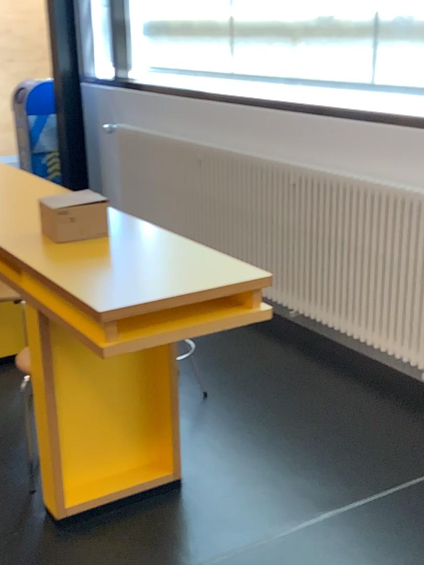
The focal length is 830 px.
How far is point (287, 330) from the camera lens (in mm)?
4203

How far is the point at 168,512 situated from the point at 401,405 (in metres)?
1.17

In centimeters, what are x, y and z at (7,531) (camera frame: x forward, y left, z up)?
(261, 65, -79)

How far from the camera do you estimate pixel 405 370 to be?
12.0ft

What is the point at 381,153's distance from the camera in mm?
3610

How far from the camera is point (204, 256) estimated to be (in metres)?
2.33

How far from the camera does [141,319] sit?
6.77ft

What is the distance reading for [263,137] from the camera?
4312 millimetres

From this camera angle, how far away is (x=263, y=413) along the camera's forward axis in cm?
337

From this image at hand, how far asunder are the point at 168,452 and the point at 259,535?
1.59ft

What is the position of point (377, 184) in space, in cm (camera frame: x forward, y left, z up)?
(359, -71, 41)

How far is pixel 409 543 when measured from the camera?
2.53 metres

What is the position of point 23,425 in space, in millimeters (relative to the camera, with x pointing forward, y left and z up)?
(3295, 757, -573)

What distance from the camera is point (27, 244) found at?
8.44 feet
